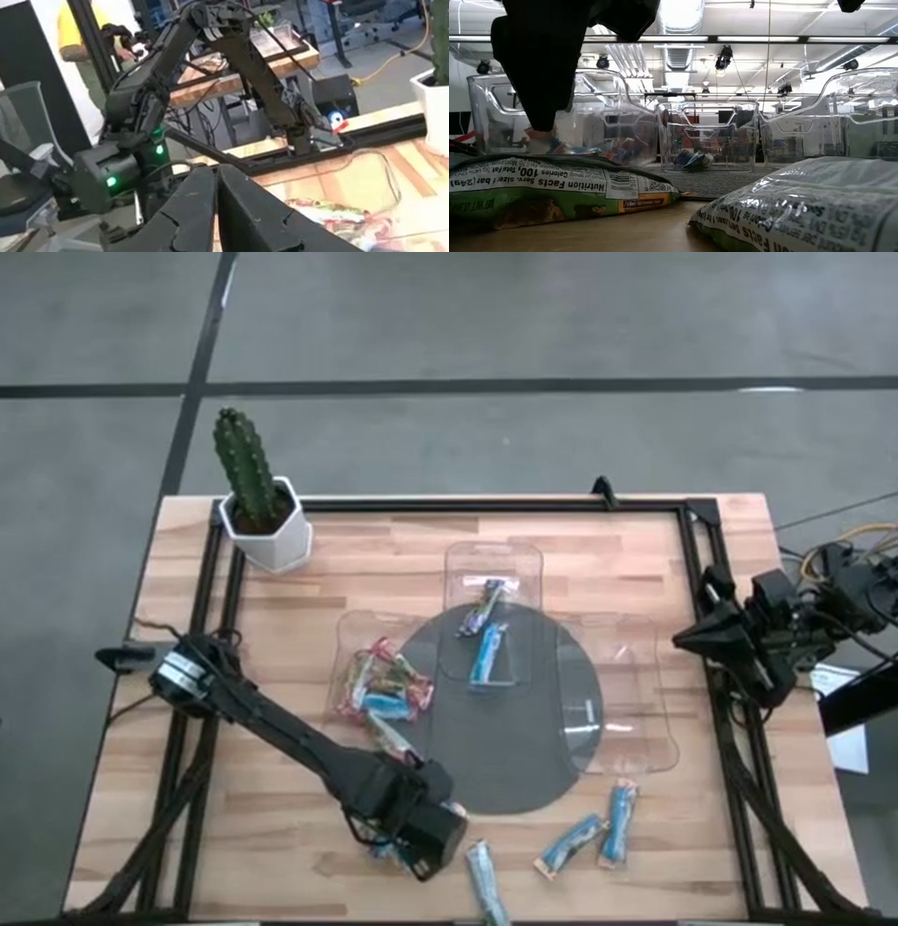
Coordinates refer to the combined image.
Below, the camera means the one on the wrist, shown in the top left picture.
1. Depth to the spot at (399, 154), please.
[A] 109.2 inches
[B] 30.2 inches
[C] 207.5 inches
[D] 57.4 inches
[B]
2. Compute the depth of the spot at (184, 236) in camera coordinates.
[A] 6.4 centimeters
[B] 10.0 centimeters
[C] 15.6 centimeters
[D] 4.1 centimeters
[A]
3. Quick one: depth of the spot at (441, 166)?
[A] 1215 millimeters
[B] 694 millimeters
[B]
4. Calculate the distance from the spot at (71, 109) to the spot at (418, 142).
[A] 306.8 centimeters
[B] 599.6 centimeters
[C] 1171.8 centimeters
[A]
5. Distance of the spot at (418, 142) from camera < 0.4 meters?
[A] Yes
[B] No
[B]
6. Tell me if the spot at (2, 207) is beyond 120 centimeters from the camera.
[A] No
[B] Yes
[B]
